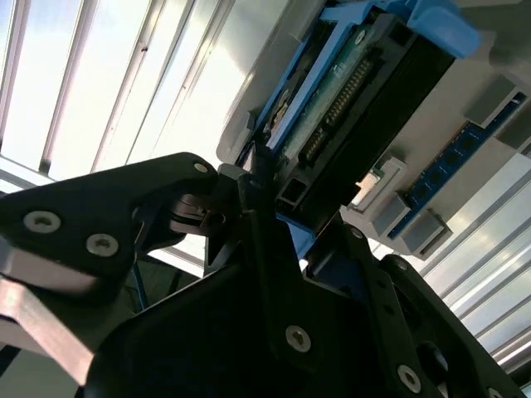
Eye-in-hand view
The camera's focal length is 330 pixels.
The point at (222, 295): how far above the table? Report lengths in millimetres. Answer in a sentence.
It's 200mm up.
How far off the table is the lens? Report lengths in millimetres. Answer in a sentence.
It's 256mm up.
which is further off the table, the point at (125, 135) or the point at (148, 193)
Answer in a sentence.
The point at (148, 193) is higher.
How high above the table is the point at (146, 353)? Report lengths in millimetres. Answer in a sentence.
It's 219mm up.
